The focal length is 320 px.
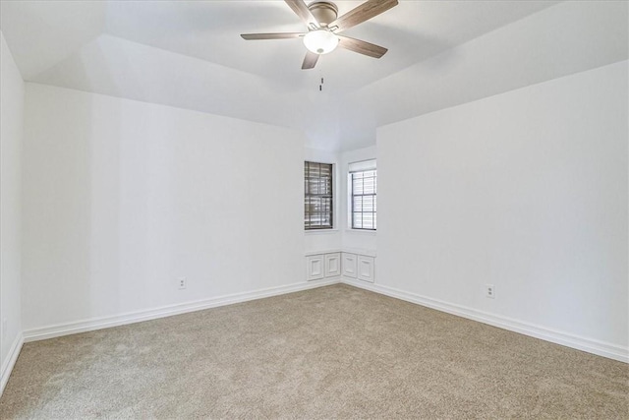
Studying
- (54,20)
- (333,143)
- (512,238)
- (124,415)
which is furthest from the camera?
(333,143)

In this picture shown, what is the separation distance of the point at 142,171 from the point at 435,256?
11.5 ft

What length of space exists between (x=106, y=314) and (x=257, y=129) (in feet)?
8.99

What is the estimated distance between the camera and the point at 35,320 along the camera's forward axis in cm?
292

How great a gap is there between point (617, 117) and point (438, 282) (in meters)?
2.25

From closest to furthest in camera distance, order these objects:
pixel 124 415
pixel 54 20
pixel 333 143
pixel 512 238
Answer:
pixel 124 415
pixel 54 20
pixel 512 238
pixel 333 143

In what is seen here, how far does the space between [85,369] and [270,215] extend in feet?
8.40

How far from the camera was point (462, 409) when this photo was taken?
190cm

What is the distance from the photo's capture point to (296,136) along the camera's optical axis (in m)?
4.69

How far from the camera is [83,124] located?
3150mm

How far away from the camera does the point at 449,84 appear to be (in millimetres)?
3342

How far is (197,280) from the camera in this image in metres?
3.81

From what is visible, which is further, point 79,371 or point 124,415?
point 79,371

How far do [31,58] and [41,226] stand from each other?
1450mm

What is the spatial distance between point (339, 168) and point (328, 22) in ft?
11.7

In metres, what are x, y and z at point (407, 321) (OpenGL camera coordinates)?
(0.99, -1.18, -3.41)

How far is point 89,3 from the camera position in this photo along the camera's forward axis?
7.37 ft

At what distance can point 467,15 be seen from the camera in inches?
95.3

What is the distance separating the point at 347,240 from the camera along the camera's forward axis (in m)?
5.64

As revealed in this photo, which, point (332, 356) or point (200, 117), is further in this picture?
point (200, 117)

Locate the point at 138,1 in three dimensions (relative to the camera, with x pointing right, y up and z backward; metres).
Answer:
(-1.25, 1.48, -2.27)

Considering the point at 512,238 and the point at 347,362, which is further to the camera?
the point at 512,238

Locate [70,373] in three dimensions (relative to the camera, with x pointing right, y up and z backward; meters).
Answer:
(-1.78, -1.19, -2.33)
